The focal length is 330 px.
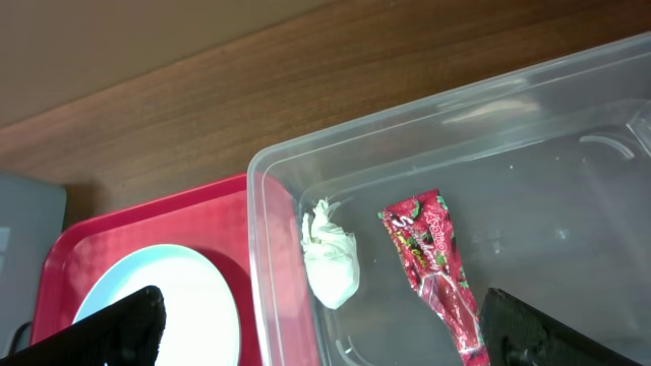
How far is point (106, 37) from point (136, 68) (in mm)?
57

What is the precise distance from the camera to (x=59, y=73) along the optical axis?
44.7cm

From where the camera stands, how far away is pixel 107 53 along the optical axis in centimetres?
43.1

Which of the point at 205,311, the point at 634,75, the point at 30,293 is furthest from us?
the point at 30,293

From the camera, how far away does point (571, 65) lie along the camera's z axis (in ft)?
0.701

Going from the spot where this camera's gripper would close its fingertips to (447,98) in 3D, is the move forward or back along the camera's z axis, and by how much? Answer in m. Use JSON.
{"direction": "forward", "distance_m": 0.126}

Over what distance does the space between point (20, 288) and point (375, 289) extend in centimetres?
36.9

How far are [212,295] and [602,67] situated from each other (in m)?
0.358

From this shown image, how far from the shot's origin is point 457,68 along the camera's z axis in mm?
346

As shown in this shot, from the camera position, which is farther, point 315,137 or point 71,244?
point 71,244

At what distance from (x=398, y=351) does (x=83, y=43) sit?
1.641 feet

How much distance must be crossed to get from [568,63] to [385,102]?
0.552 ft

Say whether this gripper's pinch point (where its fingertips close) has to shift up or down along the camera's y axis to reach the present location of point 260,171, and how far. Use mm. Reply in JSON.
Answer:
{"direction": "up", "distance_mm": 43}

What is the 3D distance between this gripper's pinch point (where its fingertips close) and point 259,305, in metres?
0.119

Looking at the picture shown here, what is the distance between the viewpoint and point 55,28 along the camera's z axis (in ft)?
1.278

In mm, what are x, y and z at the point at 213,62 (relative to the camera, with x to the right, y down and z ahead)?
(-147, -161, 443)

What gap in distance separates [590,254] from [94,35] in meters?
0.567

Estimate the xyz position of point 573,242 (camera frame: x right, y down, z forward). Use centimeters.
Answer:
(19.9, 4.8, 25.9)

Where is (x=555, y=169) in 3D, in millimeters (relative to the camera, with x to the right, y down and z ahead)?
(200, -11, 281)

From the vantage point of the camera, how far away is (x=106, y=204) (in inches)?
15.67

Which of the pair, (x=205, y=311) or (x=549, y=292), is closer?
(x=549, y=292)

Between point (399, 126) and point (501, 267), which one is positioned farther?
point (501, 267)

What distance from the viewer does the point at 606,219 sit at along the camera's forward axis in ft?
0.848

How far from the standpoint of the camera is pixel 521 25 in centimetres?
34.6

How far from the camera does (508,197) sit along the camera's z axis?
0.927 feet

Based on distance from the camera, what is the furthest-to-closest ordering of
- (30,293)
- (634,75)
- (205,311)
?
(30,293), (205,311), (634,75)

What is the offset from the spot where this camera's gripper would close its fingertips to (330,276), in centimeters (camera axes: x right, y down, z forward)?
(0.6, 4.0, 16.8)
